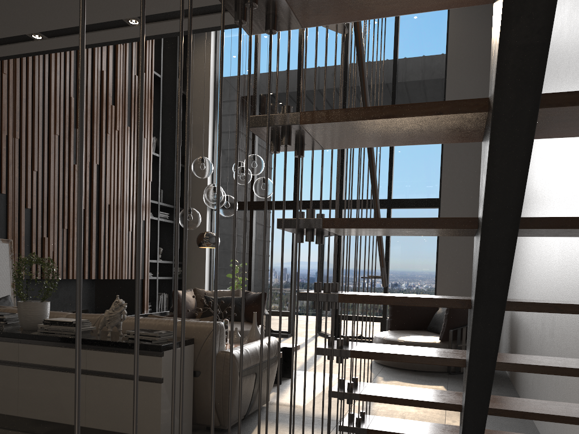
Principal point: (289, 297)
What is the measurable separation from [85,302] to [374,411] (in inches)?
199

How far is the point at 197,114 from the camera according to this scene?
9.47 meters

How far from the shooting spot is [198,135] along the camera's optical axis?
31.1 ft

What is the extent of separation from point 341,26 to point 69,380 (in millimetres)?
2727

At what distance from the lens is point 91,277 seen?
6909mm

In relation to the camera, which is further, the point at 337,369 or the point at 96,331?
the point at 337,369

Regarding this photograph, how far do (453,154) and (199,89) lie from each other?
16.0ft

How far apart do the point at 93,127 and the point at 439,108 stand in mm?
6775

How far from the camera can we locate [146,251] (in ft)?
26.6

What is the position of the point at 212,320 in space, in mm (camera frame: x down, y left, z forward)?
(168, 572, 3671)

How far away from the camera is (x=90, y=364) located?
3242 mm

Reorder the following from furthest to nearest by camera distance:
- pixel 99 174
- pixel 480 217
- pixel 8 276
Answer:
pixel 99 174, pixel 8 276, pixel 480 217

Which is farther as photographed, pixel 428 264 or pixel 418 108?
pixel 428 264

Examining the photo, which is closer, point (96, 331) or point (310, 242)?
point (310, 242)

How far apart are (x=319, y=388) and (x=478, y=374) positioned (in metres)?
3.60

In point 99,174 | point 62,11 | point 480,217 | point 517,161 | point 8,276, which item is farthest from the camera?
point 99,174

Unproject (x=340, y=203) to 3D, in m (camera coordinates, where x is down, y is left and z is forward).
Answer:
(-1.68, -0.90, 8.81)

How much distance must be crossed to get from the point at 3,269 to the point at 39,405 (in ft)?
9.13

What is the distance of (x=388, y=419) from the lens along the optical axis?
2.52 meters

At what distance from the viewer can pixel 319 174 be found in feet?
29.6

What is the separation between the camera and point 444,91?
8.19 m

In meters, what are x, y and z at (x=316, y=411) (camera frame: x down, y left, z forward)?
(0.98, -0.23, 4.25)

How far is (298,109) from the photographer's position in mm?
8995
